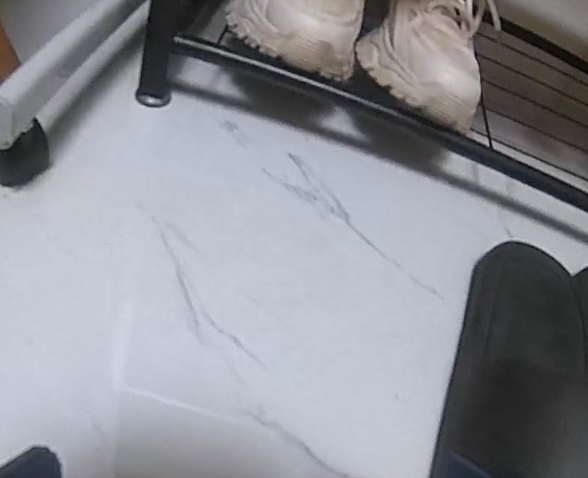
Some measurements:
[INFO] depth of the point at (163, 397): 27.4 cm.
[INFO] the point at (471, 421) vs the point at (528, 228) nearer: The point at (471, 421).
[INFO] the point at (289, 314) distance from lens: 33.0 cm.
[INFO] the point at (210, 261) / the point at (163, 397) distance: 9.2 cm.
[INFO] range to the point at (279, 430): 28.1 cm.
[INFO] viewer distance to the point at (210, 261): 34.0 cm.
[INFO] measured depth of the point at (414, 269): 38.6 cm.
